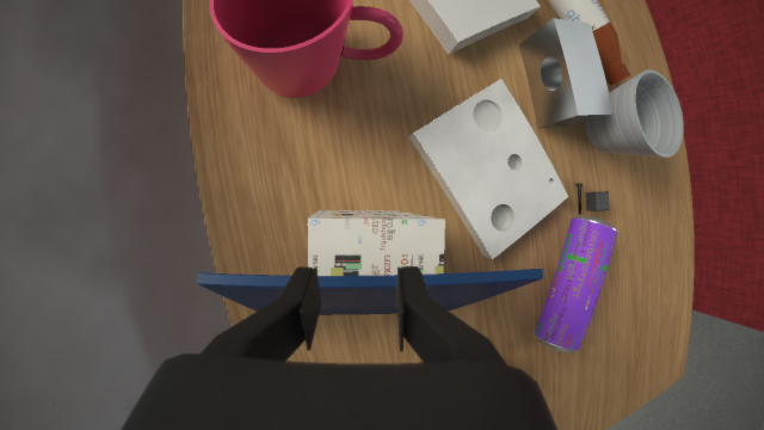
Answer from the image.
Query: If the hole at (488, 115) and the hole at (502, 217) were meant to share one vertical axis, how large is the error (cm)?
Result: 9.4 centimeters
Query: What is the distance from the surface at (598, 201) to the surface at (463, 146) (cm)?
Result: 16.6 centimeters
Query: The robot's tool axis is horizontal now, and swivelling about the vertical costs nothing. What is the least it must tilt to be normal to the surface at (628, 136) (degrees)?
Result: 8 deg
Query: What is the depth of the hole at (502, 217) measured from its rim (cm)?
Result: 1.5 centimeters
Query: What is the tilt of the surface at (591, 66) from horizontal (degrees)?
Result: 0 deg
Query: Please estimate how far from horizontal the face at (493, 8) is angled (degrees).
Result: 0 deg
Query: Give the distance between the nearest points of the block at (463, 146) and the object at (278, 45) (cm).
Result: 6.8 centimeters
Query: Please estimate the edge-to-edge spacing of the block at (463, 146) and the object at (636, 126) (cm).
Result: 7.3 centimeters
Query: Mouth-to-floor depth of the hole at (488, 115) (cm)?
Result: 0.5 centimeters
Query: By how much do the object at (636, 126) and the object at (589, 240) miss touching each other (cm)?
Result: 7.7 centimeters
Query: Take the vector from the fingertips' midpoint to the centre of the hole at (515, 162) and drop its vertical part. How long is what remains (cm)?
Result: 17.0 centimeters
